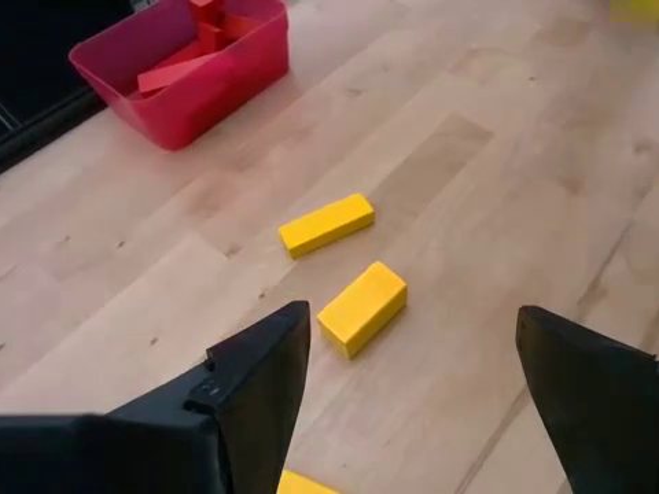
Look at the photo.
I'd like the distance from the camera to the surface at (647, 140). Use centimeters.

38.2 cm.

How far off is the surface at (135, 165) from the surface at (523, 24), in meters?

0.453 m.

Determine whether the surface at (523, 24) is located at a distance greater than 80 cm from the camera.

No.

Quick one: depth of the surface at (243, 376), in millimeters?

71 mm.

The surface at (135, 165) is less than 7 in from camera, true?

No.

